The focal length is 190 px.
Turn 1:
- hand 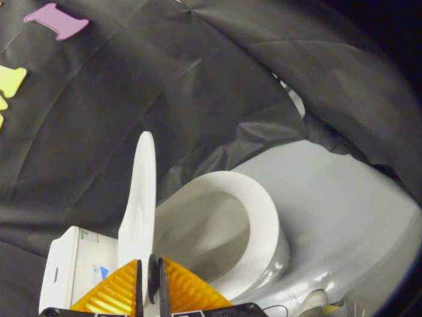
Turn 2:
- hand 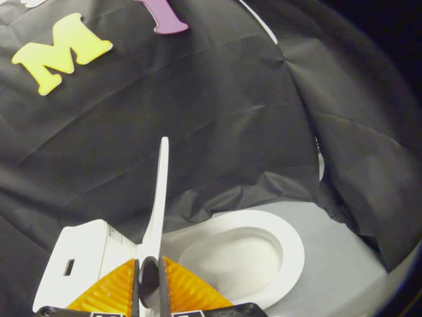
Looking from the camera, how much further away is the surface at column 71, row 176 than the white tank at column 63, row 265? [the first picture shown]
49.6 cm
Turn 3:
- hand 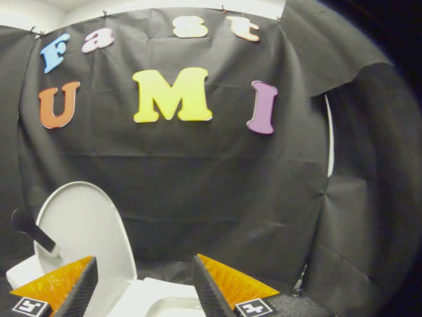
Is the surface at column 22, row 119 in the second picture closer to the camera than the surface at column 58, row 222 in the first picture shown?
yes
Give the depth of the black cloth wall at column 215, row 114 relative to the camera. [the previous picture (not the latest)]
96.2 cm
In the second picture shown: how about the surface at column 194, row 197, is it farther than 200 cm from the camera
no
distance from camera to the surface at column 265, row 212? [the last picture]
105.4 cm
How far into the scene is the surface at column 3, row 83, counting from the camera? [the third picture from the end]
40.1 cm
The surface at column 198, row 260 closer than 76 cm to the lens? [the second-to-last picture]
yes
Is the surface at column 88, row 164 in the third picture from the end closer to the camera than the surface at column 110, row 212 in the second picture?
yes
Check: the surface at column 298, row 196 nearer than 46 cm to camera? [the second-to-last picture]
no
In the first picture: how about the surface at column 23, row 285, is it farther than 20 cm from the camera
yes
